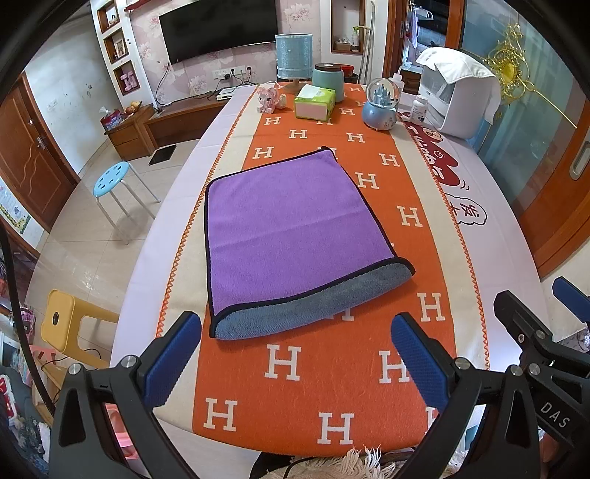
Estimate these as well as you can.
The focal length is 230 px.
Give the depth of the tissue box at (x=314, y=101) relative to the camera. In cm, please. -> Somewhere near 53.4 centimetres.
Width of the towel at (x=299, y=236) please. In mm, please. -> I'd estimate 296 millimetres.
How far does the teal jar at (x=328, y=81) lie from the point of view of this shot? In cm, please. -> It's about 57.6 centimetres away.
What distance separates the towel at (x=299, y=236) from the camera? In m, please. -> 0.365 metres or so.
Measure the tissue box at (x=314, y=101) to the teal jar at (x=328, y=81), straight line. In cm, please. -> Just about 14.5 centimetres.
